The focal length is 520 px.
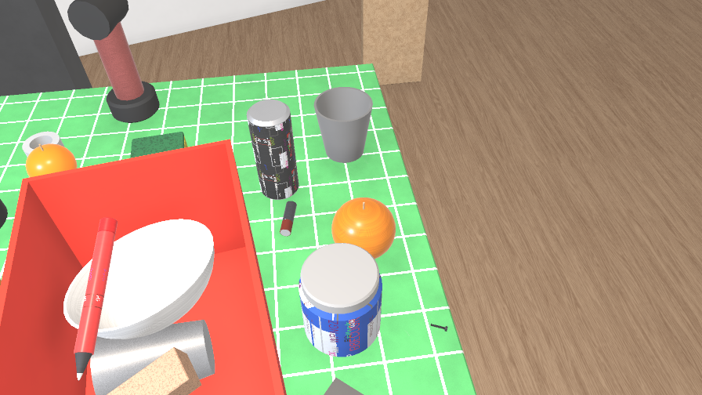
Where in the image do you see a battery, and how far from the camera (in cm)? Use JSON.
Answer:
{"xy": [288, 218], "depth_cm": 67.5}

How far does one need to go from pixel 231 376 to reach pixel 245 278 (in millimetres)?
122

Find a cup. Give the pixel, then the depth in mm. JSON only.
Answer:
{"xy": [343, 133], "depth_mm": 717}

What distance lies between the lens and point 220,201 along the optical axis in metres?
0.591

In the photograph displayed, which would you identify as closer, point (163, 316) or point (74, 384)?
point (163, 316)

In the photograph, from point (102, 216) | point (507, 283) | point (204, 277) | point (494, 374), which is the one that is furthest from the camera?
point (507, 283)

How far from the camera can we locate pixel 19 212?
0.474m

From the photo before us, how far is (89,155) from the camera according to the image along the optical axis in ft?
2.582

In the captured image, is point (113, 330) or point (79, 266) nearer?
point (113, 330)

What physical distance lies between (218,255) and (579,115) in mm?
1975

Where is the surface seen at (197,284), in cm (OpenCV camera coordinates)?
(-13.8, 7.8, 46.9)

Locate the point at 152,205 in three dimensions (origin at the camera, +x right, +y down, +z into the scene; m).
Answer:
(-0.215, 0.009, 0.567)

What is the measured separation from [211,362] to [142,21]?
252.2 centimetres

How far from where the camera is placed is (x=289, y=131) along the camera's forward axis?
0.647m

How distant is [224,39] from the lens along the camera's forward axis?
269.6cm

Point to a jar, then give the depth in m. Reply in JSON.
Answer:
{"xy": [341, 298], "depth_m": 0.491}

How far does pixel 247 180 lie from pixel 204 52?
2080 millimetres

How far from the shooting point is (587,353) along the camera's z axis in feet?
4.798

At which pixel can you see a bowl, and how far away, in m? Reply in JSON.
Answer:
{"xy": [149, 279], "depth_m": 0.556}

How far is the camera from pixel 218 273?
2.062ft

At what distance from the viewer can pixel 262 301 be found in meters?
0.405
